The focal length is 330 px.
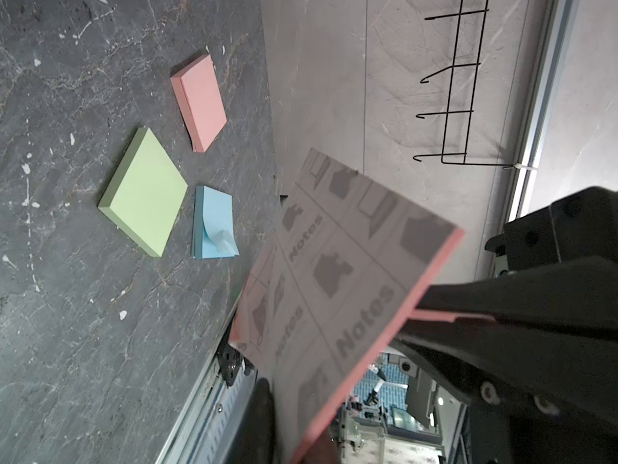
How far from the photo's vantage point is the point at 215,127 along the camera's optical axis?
1.223 feet

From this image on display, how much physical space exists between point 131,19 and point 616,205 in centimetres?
31.3

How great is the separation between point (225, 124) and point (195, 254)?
6.80 inches

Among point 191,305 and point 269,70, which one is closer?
point 191,305

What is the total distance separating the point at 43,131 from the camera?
0.181 m

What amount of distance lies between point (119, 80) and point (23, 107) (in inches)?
3.28

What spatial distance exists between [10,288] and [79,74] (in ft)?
0.435

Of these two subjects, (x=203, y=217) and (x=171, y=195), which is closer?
(x=171, y=195)

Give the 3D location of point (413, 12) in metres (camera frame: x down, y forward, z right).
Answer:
(-0.357, 0.567, 0.178)

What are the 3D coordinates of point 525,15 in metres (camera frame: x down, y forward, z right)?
(-0.328, 0.545, 0.347)

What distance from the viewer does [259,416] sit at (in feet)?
0.266

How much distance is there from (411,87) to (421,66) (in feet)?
0.117

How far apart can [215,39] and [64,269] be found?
0.308 m

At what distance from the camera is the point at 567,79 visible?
577mm

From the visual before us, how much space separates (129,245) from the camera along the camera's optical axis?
26.1 centimetres

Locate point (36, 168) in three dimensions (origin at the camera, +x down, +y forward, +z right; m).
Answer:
(-0.035, 0.178, -0.161)

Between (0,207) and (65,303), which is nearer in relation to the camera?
(0,207)

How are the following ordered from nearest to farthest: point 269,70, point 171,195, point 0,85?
point 0,85 → point 171,195 → point 269,70

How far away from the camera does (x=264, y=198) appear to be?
0.610 metres

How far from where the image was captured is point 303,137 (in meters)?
0.710

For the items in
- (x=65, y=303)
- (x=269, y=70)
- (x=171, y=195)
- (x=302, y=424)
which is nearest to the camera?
(x=302, y=424)

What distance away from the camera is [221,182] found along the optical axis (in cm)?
42.7

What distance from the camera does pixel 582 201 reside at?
0.126m
